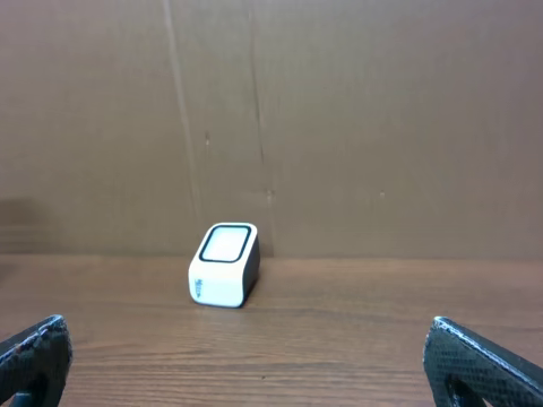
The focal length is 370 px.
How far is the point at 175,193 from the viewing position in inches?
27.67

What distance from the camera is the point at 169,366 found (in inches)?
17.36

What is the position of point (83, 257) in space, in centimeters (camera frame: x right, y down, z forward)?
(-41.7, 11.9, 78.3)

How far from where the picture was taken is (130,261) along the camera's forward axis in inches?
28.83

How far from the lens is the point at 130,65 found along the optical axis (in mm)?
640

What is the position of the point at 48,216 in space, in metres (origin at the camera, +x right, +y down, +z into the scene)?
(-0.509, 0.030, 0.798)

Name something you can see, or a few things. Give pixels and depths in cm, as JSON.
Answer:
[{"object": "brown cardboard wall", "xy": [339, 113], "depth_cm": 59.0}]

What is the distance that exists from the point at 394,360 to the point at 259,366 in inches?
6.00

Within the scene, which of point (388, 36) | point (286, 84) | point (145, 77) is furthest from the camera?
point (145, 77)

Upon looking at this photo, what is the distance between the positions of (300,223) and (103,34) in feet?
1.607

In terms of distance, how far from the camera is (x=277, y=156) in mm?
635

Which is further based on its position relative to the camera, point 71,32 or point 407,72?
point 71,32

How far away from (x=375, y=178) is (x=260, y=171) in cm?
19.2

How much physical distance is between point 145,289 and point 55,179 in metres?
0.349

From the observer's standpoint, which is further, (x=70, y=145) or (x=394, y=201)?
(x=70, y=145)

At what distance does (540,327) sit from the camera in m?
0.450

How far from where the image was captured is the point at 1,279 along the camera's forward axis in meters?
0.713

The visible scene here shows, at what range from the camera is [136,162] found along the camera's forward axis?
702 mm
